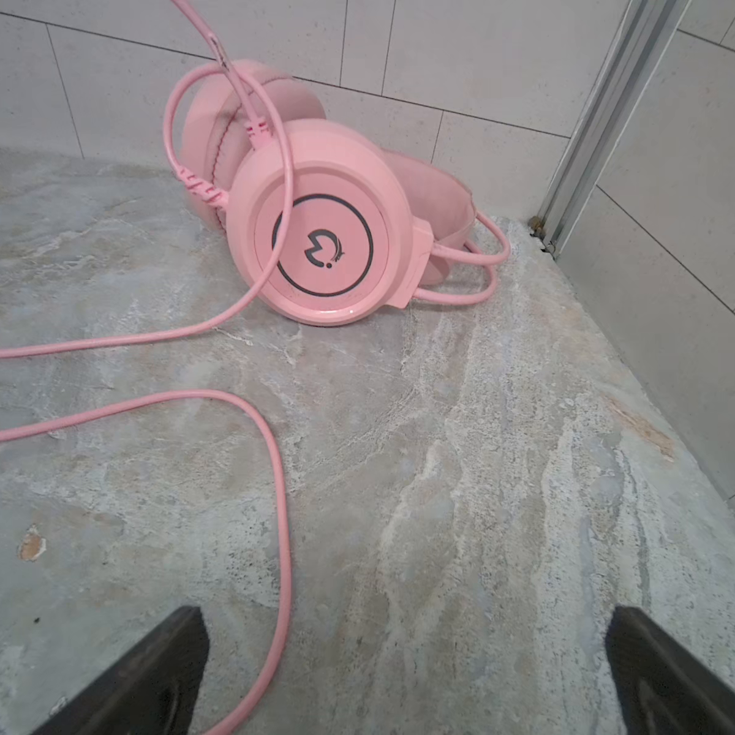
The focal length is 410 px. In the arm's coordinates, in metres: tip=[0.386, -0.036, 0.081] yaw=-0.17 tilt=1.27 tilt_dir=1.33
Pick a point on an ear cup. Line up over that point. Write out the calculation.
Ear cup: at (213, 149)
Spot straight below the gripper: (356, 706)
Error right in the image ≈ -0.104 m
Error up in the image ≈ 0.218 m
Image right, in the arm's axes = (cos(yaw), sin(yaw)) = (cos(-0.17), sin(-0.17)) = (0.986, -0.169)
Image up, in the arm's axes = (-sin(yaw), cos(yaw)) = (0.169, 0.986)
Move = error right × image right + error up × image up = -0.104 × (0.986, -0.169) + 0.218 × (0.169, 0.986) = (-0.066, 0.233) m
New position = tip + move = (0.386, -0.036) + (-0.066, 0.233) = (0.320, 0.197) m
Length of the move = √((-0.066)² + 0.233²) = 0.242 m
Already lined up (within 0.02 m)? 0.242 ≥ 0.02, so no
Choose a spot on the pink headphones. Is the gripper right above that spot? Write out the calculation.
Pink headphones: at (381, 220)
Spot straight below the gripper: (356, 706)
Error right in the image ≈ -0.011 m, after correcting for the viewing angle (in raw pixels, the point is right of the landing spot)
Error up in the image ≈ 0.181 m
Image right, in the arm's axes = (cos(yaw), sin(yaw)) = (cos(-0.17), sin(-0.17)) = (0.986, -0.169)
Image up, in the arm's axes = (-sin(yaw), cos(yaw)) = (0.169, 0.986)
Move = error right × image right + error up × image up = -0.011 × (0.986, -0.169) + 0.181 × (0.169, 0.986) = (0.020, 0.180) m
New position = tip + move = (0.386, -0.036) + (0.020, 0.180) = (0.406, 0.144) m
Length of the move = √(0.020² + 0.180²) = 0.181 m
Lined up (within 0.02 m)? 0.181 ≥ 0.02, so no
